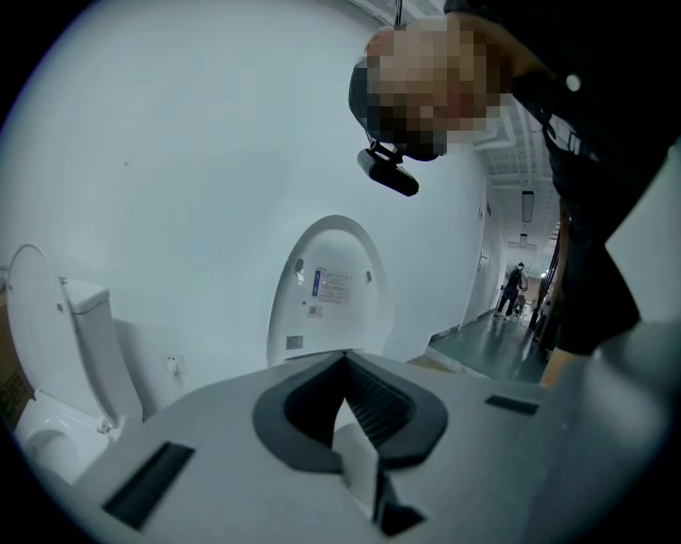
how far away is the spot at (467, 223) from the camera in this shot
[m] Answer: 1.20
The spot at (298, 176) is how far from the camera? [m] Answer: 0.43
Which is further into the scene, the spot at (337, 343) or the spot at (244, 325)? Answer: spot at (337, 343)
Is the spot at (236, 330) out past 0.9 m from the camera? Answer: no
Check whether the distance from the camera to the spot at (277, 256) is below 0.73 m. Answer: yes
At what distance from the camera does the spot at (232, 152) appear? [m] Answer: 0.32
